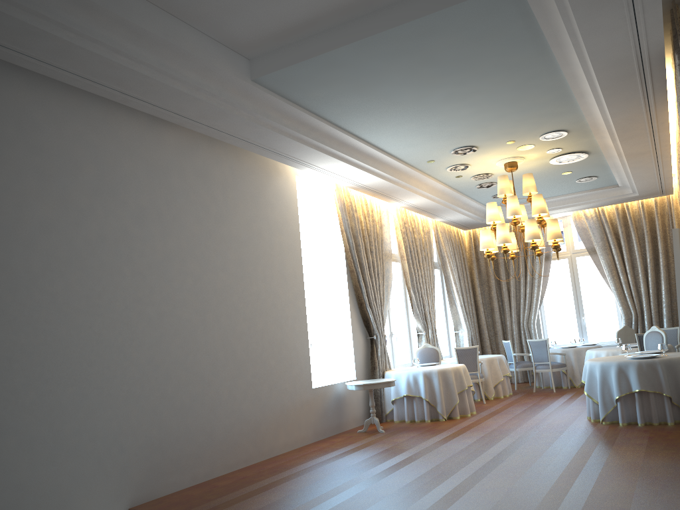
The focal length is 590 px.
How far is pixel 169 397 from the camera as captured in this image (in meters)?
6.38

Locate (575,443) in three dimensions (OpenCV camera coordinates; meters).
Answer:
(2.75, 2.21, 6.88)

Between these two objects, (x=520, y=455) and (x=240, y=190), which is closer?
(x=520, y=455)

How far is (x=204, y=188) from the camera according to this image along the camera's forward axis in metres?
7.36

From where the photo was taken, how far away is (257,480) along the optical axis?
21.2ft

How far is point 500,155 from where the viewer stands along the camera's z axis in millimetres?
10097

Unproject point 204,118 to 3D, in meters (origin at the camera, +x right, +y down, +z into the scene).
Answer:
(-1.54, -1.55, 6.70)

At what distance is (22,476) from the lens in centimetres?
489

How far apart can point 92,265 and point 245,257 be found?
239 cm

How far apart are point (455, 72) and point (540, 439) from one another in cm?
457

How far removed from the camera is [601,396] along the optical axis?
8.04 m

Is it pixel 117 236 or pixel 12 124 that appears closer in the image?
pixel 12 124

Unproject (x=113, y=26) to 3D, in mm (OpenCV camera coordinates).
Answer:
(-1938, -1960, 5046)

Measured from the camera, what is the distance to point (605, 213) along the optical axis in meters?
14.2

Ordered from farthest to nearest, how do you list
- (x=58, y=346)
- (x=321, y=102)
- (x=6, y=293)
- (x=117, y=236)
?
(x=321, y=102) > (x=117, y=236) > (x=58, y=346) > (x=6, y=293)

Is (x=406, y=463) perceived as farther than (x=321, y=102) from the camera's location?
No

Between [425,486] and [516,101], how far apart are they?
4.95 metres

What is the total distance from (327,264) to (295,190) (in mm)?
1766

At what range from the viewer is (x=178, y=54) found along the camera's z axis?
5629mm

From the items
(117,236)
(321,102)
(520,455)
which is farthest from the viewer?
(321,102)

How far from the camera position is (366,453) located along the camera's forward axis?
7.44 m

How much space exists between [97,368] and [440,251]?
9.98 metres

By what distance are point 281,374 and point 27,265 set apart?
388 cm
